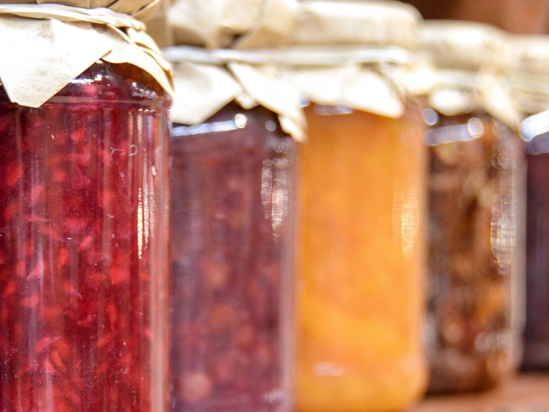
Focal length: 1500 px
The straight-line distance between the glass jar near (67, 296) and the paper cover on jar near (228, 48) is 11.3 cm.
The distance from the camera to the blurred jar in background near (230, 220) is 44.4 cm.
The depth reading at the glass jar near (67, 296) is 37.2 cm.
